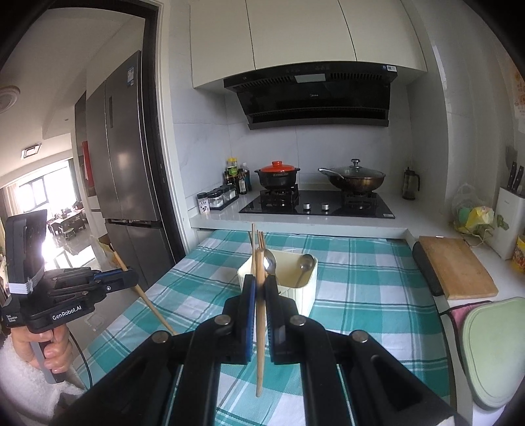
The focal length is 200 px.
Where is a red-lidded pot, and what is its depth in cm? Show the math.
Pixel: (276, 176)
Edges: (258, 176), (296, 173)
Apparent span = √((296 − 258)² + (176 − 173)²) = 38 px
Real span ≈ 19.9 cm
Depth = focal length × real span / apparent span = 200 × 19.9 / 38 = 104.7 cm
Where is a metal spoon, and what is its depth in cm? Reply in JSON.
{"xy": [307, 262], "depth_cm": 46.1}
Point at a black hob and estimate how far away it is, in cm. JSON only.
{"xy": [283, 202], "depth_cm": 104.3}
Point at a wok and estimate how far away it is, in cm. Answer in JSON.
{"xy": [358, 179], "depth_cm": 80.2}
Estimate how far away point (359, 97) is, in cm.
83.8
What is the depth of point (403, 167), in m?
1.00
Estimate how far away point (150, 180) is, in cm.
93.7
